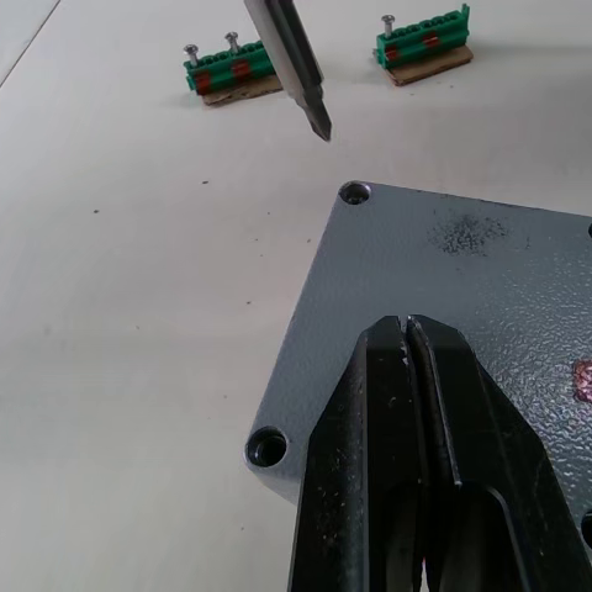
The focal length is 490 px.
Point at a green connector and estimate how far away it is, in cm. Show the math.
Position in the image: (443, 33)
Edge pixels: (376, 55), (467, 23)
Size in the image = sqrt((467 - 376)**2 + (55 - 23)**2) = 96 px
True size ~ 4.6 cm
Distance = focal length * true size / size in the image = 490 * 4.6 / 96 = 23.5 cm
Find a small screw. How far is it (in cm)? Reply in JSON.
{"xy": [190, 49], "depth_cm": 21.9}
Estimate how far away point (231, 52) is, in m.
0.227
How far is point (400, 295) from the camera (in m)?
0.106
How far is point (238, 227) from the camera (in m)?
0.194
